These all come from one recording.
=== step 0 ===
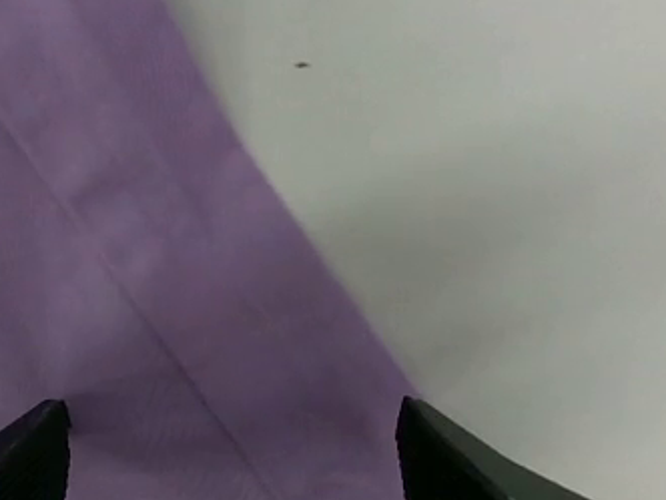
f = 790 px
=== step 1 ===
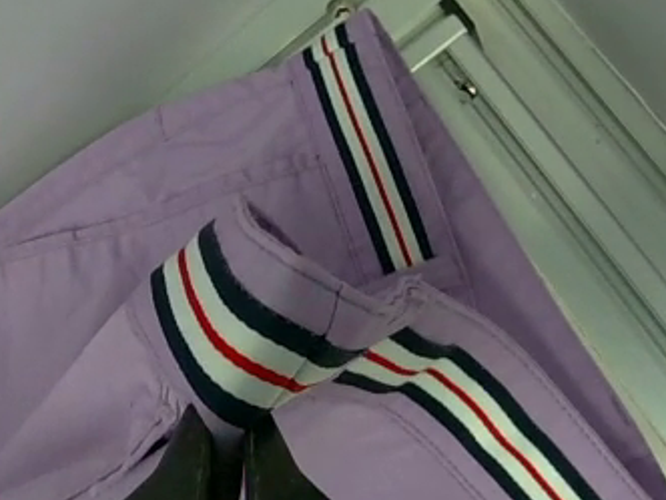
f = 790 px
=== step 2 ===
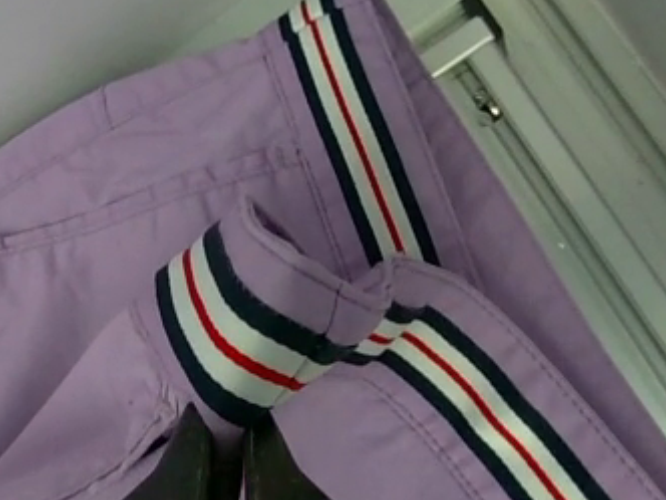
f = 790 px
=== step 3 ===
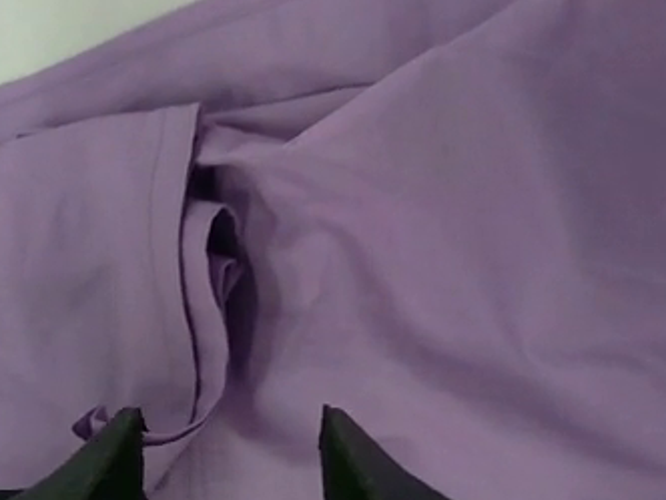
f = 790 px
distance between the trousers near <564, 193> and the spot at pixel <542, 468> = 8.8 cm.
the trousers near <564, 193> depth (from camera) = 25.4 cm.
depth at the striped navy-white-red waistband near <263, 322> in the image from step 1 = 14.4 cm.
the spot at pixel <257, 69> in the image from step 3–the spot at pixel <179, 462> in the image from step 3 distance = 17.0 cm.
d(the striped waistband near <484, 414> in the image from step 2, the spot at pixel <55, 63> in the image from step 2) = 18.4 cm.
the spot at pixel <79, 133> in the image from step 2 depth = 28.8 cm.
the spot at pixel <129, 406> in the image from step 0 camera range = 14.7 cm.
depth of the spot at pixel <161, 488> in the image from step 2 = 9.8 cm.
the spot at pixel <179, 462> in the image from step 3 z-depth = 33.5 cm.
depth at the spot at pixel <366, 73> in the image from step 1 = 30.9 cm.
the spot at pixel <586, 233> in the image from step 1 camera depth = 32.1 cm.
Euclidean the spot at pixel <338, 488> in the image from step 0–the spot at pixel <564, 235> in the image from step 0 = 7.0 cm.
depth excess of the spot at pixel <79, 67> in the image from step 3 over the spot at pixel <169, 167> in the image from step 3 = 6.9 cm.
